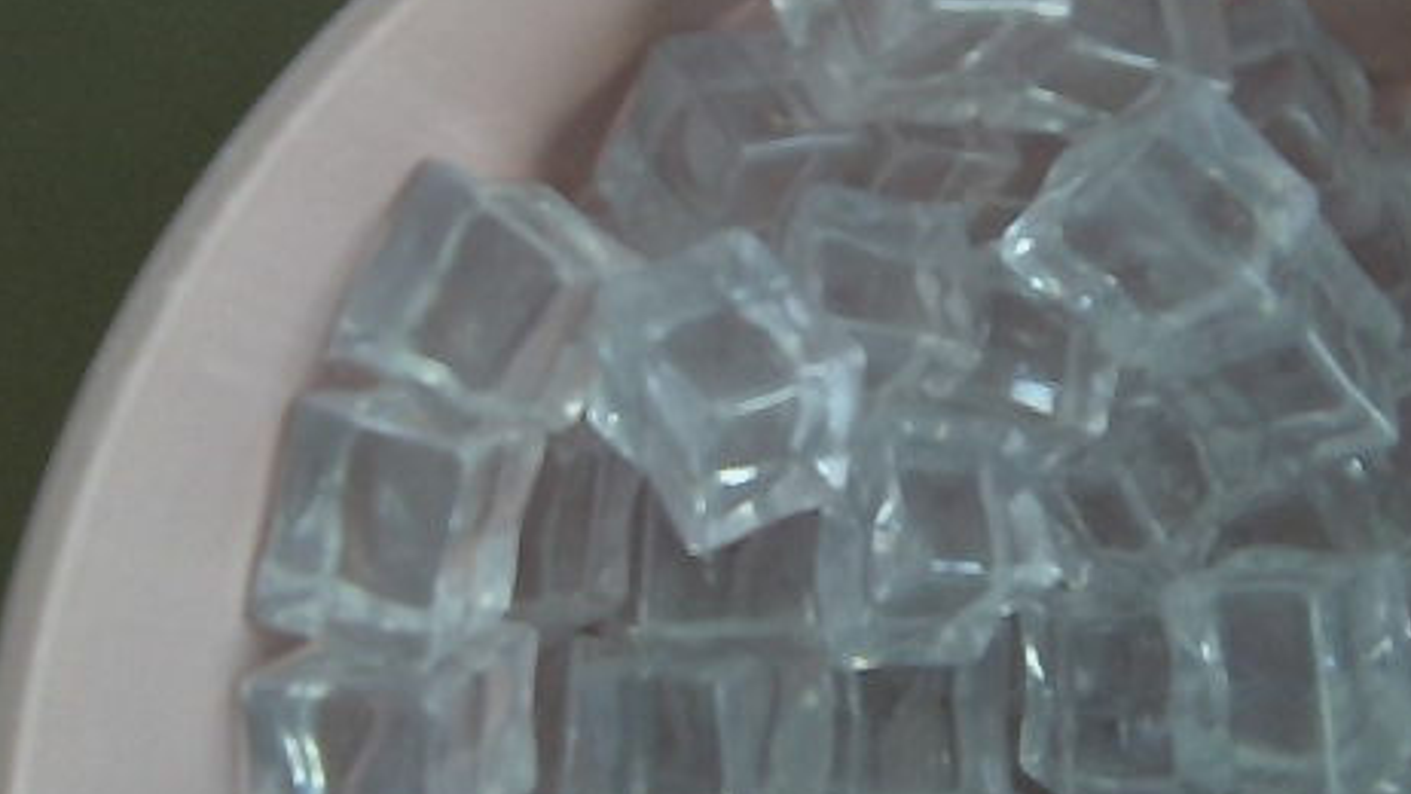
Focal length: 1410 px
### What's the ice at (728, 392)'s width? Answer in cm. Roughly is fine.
around 3 cm

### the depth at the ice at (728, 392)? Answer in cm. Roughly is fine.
around 15 cm

